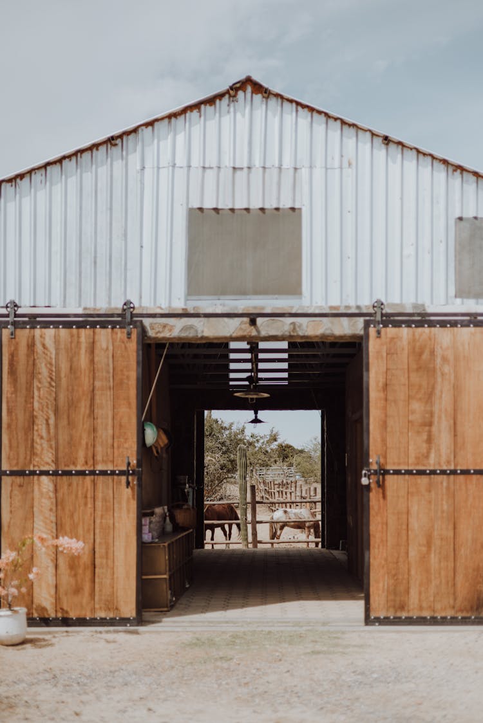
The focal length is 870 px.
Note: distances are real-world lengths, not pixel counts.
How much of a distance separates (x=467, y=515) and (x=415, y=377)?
134 centimetres

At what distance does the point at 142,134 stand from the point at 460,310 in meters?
3.77

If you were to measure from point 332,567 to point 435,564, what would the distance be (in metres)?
5.01

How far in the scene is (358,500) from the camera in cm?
1173

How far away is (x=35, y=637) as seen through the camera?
762cm

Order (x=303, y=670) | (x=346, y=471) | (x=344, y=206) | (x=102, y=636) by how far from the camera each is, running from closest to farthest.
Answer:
(x=303, y=670)
(x=102, y=636)
(x=344, y=206)
(x=346, y=471)

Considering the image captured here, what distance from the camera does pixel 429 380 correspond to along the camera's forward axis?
318 inches

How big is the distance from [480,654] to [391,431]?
213cm

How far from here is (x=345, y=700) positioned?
17.7ft

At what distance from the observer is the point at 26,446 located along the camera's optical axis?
8125 mm

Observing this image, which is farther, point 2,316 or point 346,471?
point 346,471

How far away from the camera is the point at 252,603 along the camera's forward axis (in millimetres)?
9312

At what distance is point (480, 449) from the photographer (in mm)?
8039

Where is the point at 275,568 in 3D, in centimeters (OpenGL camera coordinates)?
(49, -301, -1259)

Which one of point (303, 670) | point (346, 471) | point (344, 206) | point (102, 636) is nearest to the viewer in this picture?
point (303, 670)

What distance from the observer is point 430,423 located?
805 cm

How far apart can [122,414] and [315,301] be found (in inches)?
91.8

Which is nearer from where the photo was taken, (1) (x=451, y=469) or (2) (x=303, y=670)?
(2) (x=303, y=670)

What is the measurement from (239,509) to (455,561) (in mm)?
11473

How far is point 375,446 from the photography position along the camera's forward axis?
8.04m

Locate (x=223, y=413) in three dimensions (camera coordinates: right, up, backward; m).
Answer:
(-0.61, -1.74, -28.92)

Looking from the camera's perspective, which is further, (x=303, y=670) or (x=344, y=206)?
(x=344, y=206)

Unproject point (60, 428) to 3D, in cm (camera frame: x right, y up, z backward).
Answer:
(-169, -63, -811)
